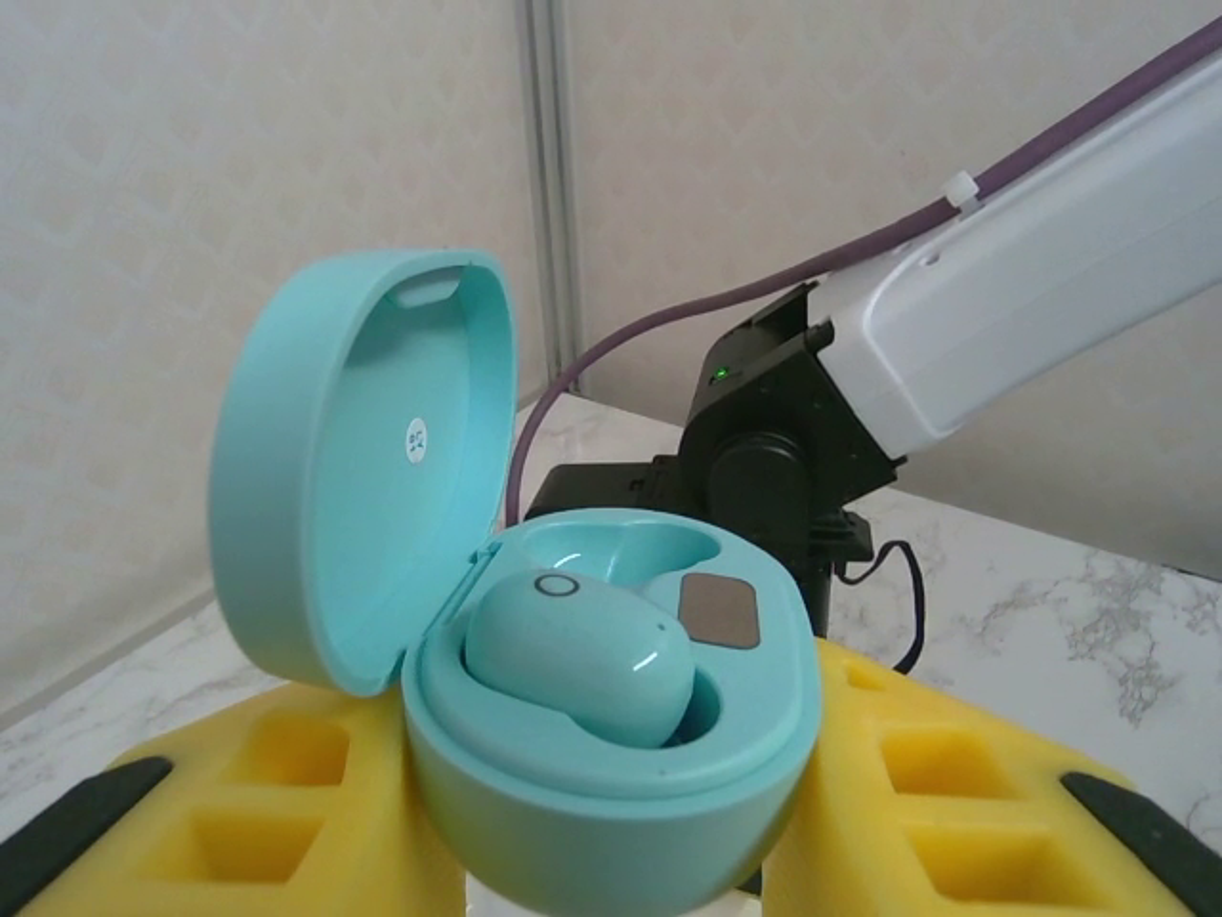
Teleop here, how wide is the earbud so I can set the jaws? 0.013 m
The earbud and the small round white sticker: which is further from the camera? The small round white sticker
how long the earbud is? 0.022 m
